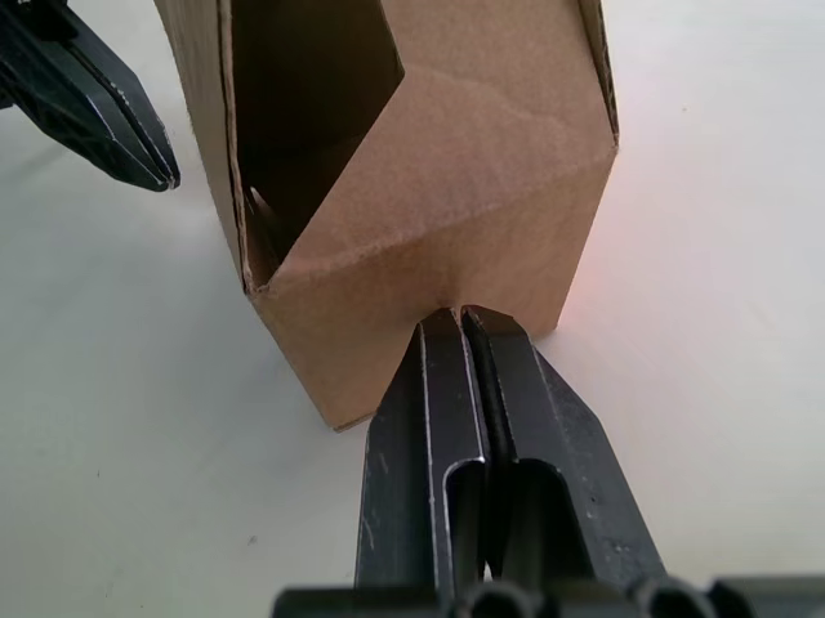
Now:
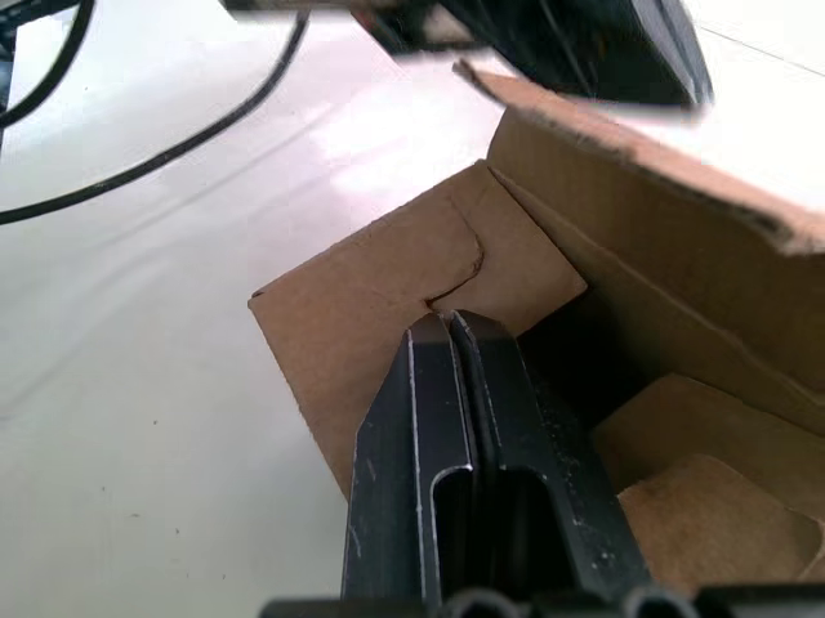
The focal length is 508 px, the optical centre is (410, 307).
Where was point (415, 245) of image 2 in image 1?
moved
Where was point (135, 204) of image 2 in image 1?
out of view
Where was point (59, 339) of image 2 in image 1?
out of view
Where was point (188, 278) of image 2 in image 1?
out of view
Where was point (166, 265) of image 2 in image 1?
out of view
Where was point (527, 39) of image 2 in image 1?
moved
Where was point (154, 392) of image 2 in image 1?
out of view
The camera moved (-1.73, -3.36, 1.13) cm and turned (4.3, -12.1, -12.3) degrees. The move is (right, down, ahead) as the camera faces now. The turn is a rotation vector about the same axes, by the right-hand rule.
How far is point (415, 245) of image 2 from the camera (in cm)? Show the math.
Match in image 1: it moved, so can't triangulate
Depth ≈ 11.6 cm
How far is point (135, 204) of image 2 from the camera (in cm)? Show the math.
Match in image 1: out of view, so can't triangulate
Depth ≈ 25.4 cm
